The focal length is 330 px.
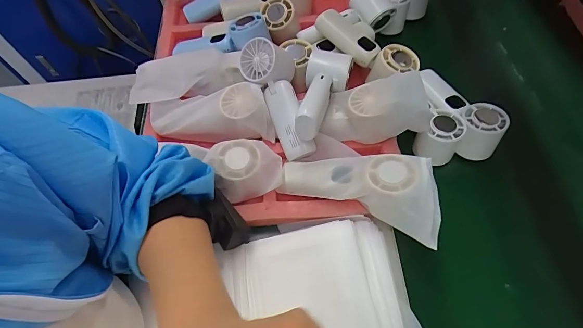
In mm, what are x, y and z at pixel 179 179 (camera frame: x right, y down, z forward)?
(-104, 14, 302)

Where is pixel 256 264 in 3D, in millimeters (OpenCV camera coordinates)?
(-38, 107, 348)

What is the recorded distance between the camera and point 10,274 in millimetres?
180

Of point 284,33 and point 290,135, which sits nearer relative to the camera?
point 290,135

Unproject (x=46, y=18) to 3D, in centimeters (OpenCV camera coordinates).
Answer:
(-62.4, -37.0, 82.8)

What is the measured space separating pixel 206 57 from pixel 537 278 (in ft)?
1.773

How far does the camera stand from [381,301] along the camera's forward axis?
1.188 feet

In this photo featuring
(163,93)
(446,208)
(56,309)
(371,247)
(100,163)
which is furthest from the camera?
(446,208)

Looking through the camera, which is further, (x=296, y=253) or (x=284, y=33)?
(x=284, y=33)

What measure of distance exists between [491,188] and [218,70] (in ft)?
1.339

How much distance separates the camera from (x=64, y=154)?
212 millimetres

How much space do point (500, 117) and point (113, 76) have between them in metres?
0.966

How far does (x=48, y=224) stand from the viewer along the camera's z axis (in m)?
0.199

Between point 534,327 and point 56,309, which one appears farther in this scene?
point 534,327

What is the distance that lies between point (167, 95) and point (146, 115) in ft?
0.194

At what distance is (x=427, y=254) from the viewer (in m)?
0.487

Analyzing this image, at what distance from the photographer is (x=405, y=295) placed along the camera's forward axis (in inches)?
14.25

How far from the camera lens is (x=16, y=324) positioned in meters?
0.180

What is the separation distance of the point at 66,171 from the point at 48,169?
10 mm

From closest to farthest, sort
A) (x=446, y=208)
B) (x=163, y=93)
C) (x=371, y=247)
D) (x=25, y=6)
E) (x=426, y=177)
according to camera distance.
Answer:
1. (x=426, y=177)
2. (x=371, y=247)
3. (x=163, y=93)
4. (x=446, y=208)
5. (x=25, y=6)

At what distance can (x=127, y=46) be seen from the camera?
87.8 centimetres

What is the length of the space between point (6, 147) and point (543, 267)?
0.587m

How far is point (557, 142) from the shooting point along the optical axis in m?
0.467
